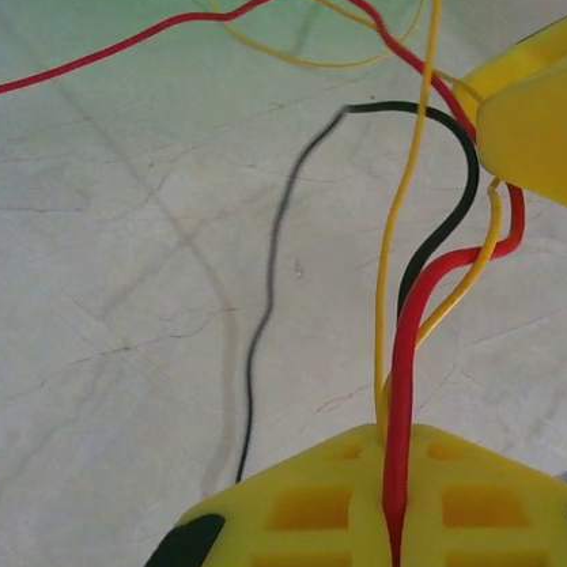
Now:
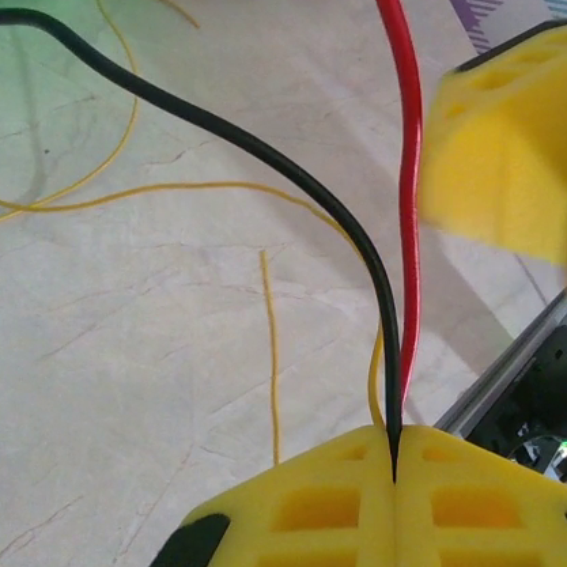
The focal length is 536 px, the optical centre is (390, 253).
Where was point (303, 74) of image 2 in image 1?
out of view
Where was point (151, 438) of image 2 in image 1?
[424, 353]
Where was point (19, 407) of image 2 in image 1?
[337, 304]
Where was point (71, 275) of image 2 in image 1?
[380, 204]
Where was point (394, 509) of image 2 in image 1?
on the gripper
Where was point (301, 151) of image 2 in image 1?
out of view
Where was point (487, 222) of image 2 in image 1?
moved
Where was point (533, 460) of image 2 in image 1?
out of view
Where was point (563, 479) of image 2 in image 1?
out of view
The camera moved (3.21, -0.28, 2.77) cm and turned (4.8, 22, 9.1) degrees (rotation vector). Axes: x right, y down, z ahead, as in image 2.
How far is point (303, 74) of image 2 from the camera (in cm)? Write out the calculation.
In image 1: out of view, so can't triangulate
Depth by eye: about 42.2 cm
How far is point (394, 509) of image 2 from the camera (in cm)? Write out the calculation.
In image 1: it moves with the camera, so can't triangulate
Depth by eye: about 6.5 cm
